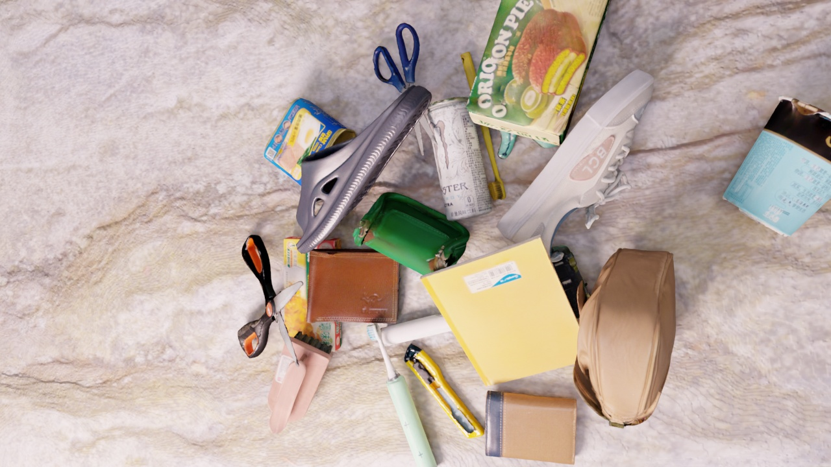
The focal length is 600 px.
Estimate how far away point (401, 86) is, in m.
0.743
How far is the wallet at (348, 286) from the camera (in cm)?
79.3
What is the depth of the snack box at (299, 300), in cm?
83.0
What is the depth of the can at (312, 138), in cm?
79.7
